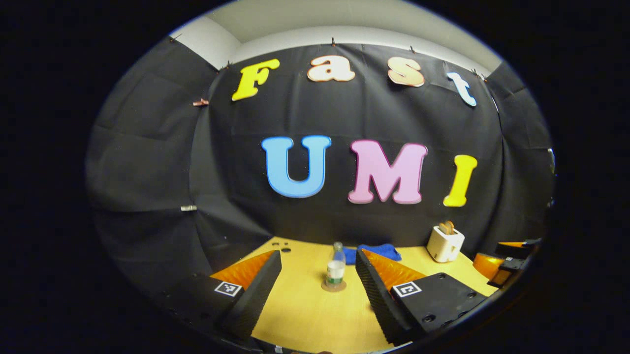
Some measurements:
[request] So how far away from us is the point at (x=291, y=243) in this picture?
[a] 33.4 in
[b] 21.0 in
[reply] a
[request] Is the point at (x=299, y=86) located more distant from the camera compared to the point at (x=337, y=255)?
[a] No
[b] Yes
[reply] b
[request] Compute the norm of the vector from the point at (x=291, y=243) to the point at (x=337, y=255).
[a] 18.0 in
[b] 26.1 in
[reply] a
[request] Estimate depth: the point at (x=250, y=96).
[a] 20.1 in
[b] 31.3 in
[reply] b
